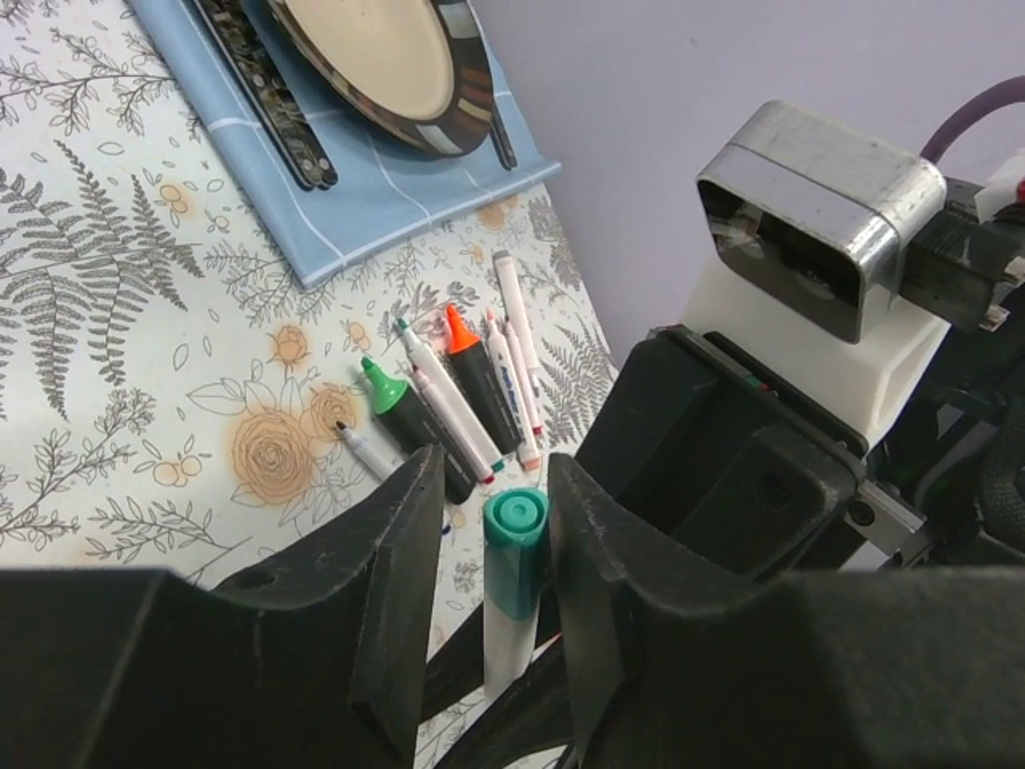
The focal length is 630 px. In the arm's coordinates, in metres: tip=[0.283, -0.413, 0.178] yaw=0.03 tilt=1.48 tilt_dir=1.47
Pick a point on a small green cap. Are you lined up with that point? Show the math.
Small green cap: pixel (389, 391)
Spot straight below the gripper: (168, 568)
Offset right in the image ≈ 0.079 m
Offset up in the image ≈ 0.106 m
Image right, in the arm's axes = (cos(yaw), sin(yaw)) = (cos(0.03), sin(0.03)) = (1.000, 0.030)
Image up, in the arm's axes = (-sin(yaw), cos(yaw)) = (-0.030, 1.000)
Move = offset right × image right + offset up × image up = 0.079 × (1.000, 0.030) + 0.106 × (-0.030, 1.000) = (0.076, 0.108) m
Goal = tip + move = (0.283, -0.413) + (0.076, 0.108) = (0.359, -0.305) m
Length of the move = √(0.076² + 0.108²) = 0.132 m
Lined up (within 0.02 m)? 0.132 ≥ 0.02, so no
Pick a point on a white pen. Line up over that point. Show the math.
White pen: pixel (500, 351)
Spot straight below the gripper: (168, 568)
Offset right in the image ≈ 0.170 m
Offset up in the image ≈ 0.180 m
Image right, in the arm's axes = (cos(yaw), sin(yaw)) = (cos(0.03), sin(0.03)) = (1.000, 0.030)
Image up, in the arm's axes = (-sin(yaw), cos(yaw)) = (-0.030, 1.000)
Move = offset right × image right + offset up × image up = 0.170 × (1.000, 0.030) + 0.180 × (-0.030, 1.000) = (0.165, 0.185) m
Goal = tip + move = (0.283, -0.413) + (0.165, 0.185) = (0.448, -0.228) m
Length of the move = √(0.165² + 0.185²) = 0.248 m
Already lined up (within 0.02 m)? 0.248 ≥ 0.02, so no
